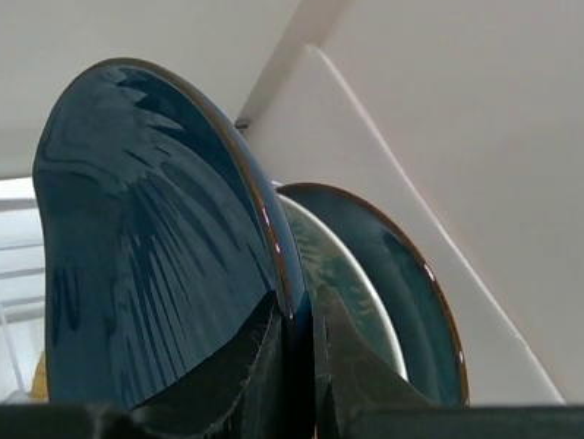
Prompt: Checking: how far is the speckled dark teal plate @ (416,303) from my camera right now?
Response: 10.9 inches.

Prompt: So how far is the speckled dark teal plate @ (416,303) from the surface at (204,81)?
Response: 12.4 inches.

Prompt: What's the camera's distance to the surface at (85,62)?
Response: 16.6 inches.

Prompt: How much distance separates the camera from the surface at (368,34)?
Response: 18.9 inches.

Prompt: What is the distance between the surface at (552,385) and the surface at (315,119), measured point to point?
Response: 11.8 inches.

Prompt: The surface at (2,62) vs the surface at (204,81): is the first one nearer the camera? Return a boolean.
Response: True

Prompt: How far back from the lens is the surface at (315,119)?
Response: 21.2 inches.

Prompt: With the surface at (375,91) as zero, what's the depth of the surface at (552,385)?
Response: -2.9 inches.

